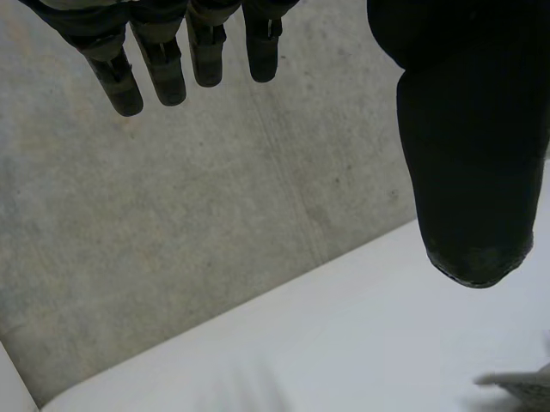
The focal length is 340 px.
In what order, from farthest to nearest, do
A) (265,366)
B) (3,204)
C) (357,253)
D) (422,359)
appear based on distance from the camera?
(357,253), (3,204), (265,366), (422,359)

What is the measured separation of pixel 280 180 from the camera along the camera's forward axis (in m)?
0.677

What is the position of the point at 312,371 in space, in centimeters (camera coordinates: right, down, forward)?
(4.7, 20.9, 43.2)

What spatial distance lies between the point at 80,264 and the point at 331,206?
0.486 metres

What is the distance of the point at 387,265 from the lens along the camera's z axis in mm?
611

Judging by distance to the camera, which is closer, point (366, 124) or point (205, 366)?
point (205, 366)

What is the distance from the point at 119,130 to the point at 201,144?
14.4 centimetres

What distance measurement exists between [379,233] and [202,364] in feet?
1.472

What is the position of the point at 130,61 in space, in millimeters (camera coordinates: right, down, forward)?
(-258, -262, 593)

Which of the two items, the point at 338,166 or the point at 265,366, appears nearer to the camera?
the point at 265,366

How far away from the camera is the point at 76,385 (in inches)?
23.14

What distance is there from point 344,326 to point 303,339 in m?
0.062

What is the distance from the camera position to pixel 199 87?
2.048 feet

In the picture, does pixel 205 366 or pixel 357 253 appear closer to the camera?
pixel 205 366

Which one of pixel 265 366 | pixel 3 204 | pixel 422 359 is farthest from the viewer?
pixel 3 204

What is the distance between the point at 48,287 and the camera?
576 mm

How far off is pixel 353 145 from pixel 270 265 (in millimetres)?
308

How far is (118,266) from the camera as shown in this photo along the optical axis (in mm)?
604

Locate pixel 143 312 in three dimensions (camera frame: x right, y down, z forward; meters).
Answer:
(-0.243, 0.191, 0.620)

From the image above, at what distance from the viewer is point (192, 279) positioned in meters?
0.641

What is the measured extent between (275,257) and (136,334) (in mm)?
296

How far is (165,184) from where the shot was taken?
24.32 inches

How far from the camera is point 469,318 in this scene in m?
0.414
